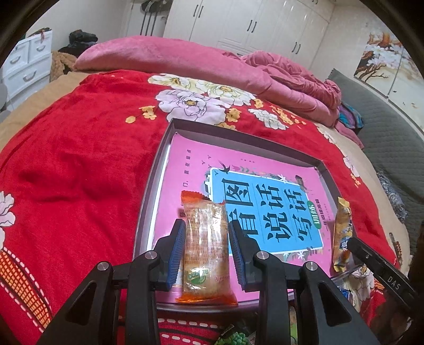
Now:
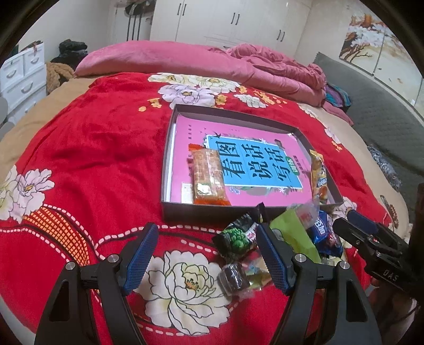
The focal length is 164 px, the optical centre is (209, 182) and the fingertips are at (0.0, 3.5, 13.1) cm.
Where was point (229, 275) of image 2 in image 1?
out of view
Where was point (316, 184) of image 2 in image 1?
[340, 243]
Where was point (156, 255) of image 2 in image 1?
out of view
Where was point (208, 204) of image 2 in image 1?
[200, 303]
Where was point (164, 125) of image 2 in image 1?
[155, 147]
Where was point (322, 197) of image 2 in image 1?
[343, 261]
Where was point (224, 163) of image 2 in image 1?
[231, 218]
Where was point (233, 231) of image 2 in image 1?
[233, 339]
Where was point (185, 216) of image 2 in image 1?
[167, 311]
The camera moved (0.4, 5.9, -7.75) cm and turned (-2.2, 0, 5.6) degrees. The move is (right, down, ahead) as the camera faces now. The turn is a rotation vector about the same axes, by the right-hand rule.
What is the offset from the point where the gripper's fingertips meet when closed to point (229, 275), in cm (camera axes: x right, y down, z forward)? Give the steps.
In image 1: out of view, so can't triangulate
Estimated depth ≈ 13.7 cm
Right of the camera ≈ 1.9 cm
Down from the camera ≈ 8.9 cm
From the fingertips = (right, down, depth) - fingertips = (1.9, 8.9, 13.7) - (0.0, 3.5, 13.1) = (1.9, 5.4, 0.6) cm
Between the fingers? no
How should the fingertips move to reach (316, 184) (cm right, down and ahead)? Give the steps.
In image 1: (340, 243)
Lens distortion: too large to triangulate
Estimated depth ≈ 24.5 cm
Right of the camera ≈ 19.1 cm
Down from the camera ≈ 0.3 cm
From the fingertips = (right, down, depth) - fingertips = (19.1, 0.3, 24.5) - (0.0, 3.5, 13.1) = (19.1, -3.2, 11.4) cm
Between the fingers? no
